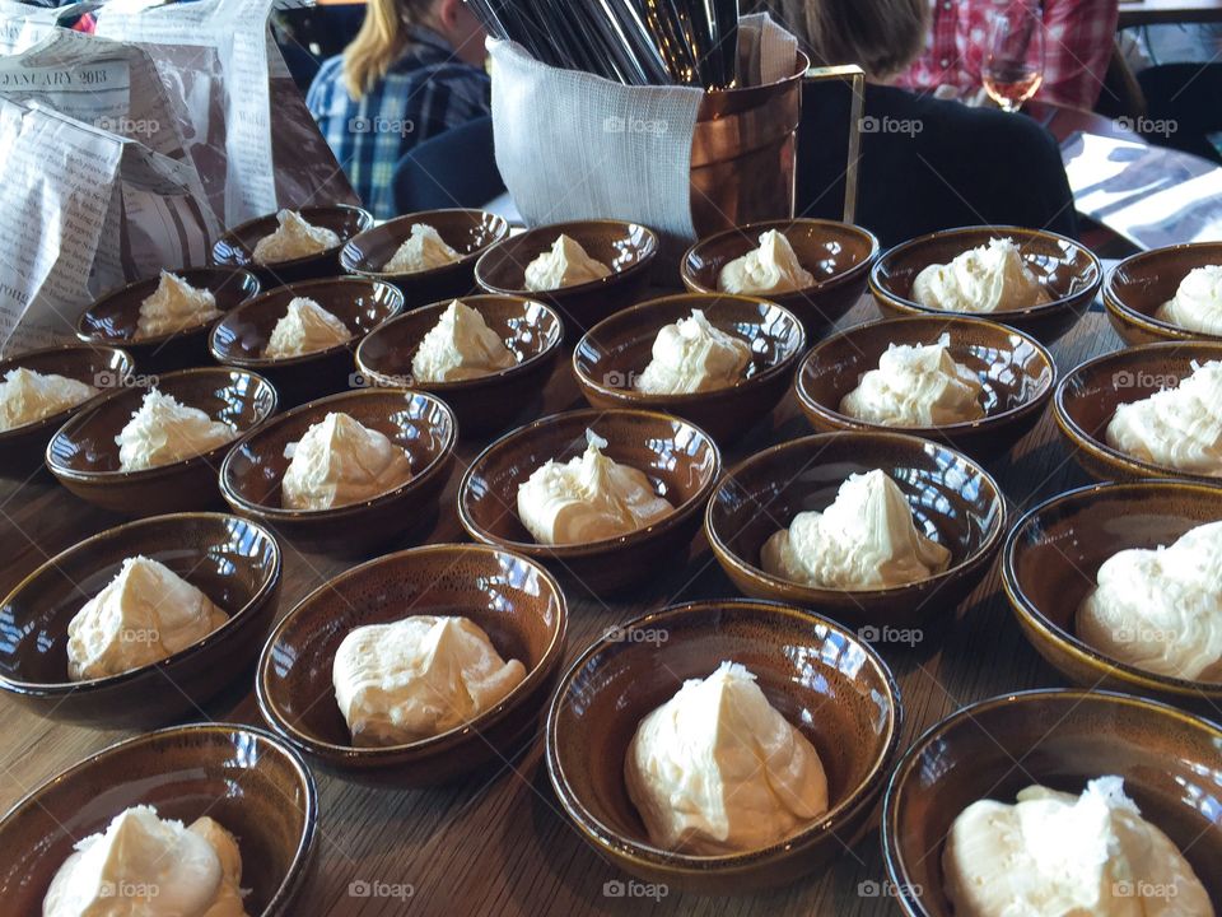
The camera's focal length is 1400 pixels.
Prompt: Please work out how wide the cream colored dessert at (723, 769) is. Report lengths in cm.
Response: 6.1

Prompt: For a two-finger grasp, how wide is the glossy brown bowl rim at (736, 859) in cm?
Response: 10.1

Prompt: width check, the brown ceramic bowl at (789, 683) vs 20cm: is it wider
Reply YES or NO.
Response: NO.

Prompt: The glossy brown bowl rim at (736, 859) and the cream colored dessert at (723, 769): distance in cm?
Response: 4.3

